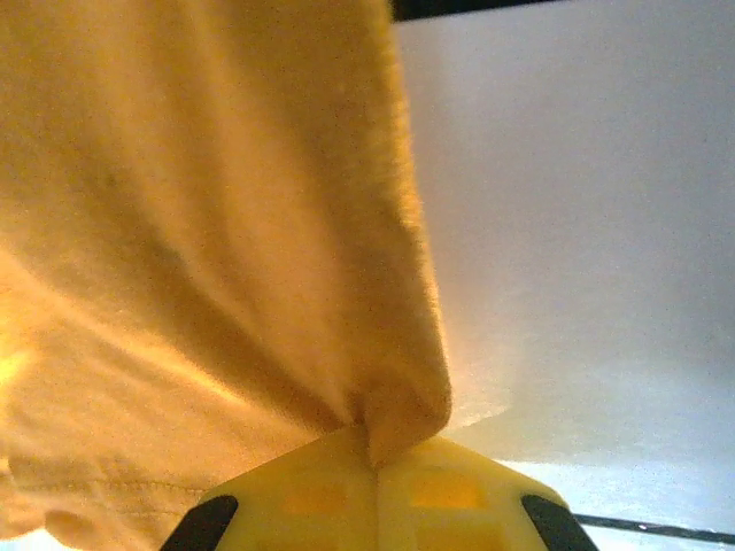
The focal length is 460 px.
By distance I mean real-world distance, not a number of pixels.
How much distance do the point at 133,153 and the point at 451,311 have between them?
5.4 cm

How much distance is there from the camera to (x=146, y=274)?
0.080m

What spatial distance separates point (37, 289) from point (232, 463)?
0.192 feet

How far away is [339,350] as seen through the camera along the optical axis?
0.261 feet

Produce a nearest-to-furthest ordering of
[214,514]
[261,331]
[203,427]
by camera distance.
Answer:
[214,514] < [261,331] < [203,427]

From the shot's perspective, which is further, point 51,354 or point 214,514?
point 51,354

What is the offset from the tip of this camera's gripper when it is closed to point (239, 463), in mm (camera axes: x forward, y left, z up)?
(17, 33, -10)

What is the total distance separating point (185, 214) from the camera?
71 millimetres

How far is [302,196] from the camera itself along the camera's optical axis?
0.209 ft

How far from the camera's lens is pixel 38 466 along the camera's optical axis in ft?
0.456

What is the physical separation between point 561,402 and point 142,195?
0.255 ft

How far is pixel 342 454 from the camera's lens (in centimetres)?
7.6

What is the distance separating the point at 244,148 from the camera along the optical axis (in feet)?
0.202

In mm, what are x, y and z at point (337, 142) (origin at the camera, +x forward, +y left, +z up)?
(58, 4, 18)

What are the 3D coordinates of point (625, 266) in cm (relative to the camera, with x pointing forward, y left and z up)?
(6.2, -3.5, 0.2)

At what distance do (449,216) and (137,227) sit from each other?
0.051 m

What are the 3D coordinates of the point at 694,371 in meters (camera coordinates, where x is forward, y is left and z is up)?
(0.069, -0.051, -0.014)

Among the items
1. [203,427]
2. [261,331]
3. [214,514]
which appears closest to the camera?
[214,514]

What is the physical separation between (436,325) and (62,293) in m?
0.070

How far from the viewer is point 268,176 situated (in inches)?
2.49

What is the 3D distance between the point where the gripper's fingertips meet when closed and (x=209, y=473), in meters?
0.053

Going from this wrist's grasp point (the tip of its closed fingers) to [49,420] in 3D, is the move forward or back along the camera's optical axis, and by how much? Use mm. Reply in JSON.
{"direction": "forward", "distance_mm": 27}

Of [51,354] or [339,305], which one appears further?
[51,354]

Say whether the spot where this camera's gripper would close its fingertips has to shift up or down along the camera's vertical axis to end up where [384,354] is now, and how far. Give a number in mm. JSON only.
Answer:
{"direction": "up", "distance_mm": 22}

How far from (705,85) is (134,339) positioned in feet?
0.319

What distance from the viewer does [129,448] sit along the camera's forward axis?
121 millimetres
